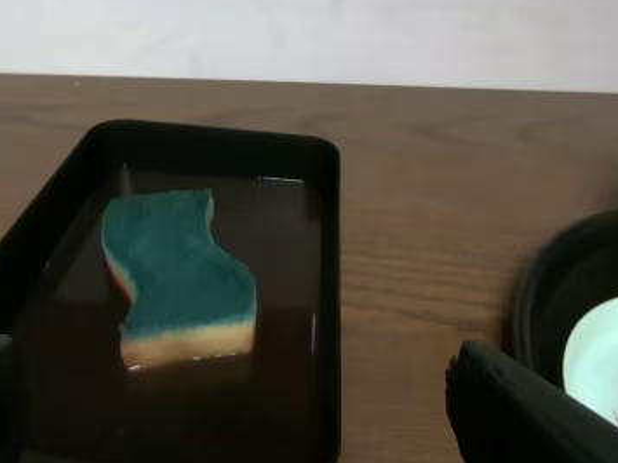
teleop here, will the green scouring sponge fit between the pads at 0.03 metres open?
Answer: nope
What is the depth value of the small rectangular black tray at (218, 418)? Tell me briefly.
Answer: Approximately 0.266 metres.
